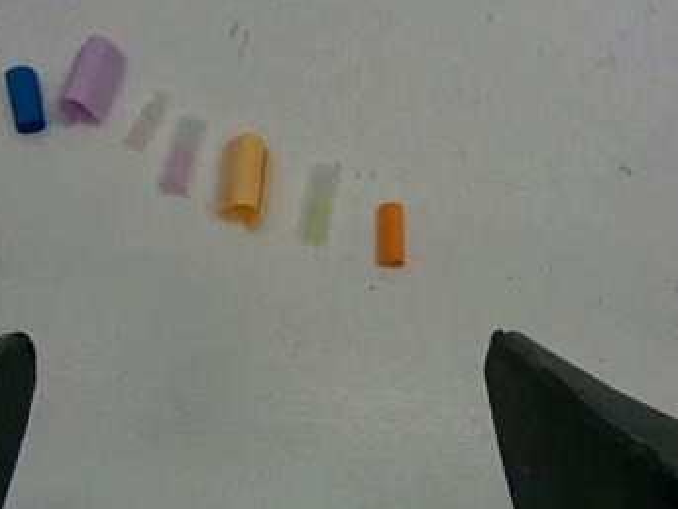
Q1. Between point (561,71) and point (140,335), which is at greater depth?
A1. Point (561,71)

Q2. is point (582,468) closer than 10 inches to the camera
A2. Yes

Q3. Please verify whether the lens is less than 9 inches from point (337,105).
A3. No

Q4. Give me the direct distance from point (203,73) to point (154,368).
A4. 6.1 inches

Q5. Estimate how far from the lens point (154,368) is.
A5. 13.7 inches

Q6. Estimate the distance that separates point (140,335) and point (561,71).
A6. 10.7 inches

